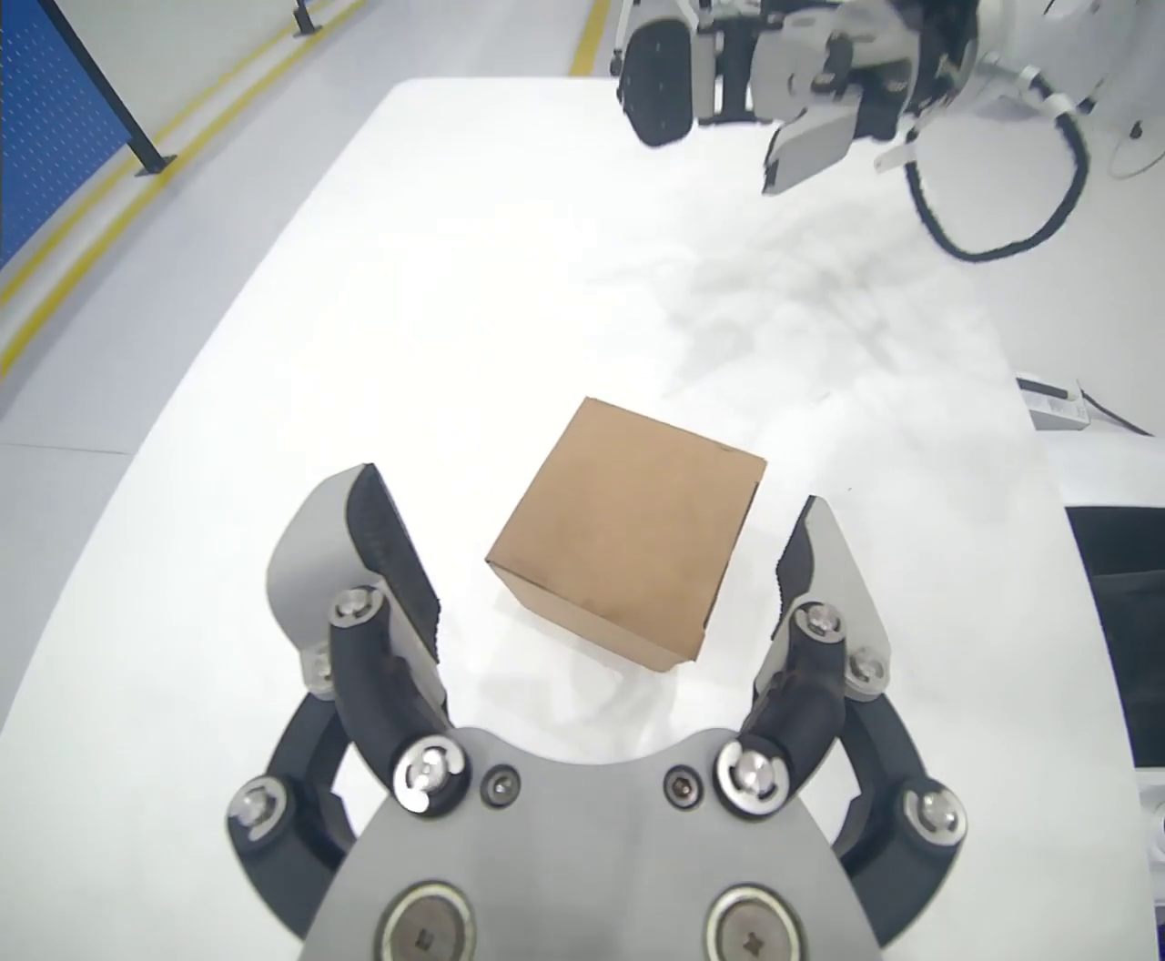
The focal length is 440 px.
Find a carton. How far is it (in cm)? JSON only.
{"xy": [628, 535], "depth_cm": 15.8}
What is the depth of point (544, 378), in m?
0.293
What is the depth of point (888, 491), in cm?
25.1
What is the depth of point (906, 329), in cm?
31.0
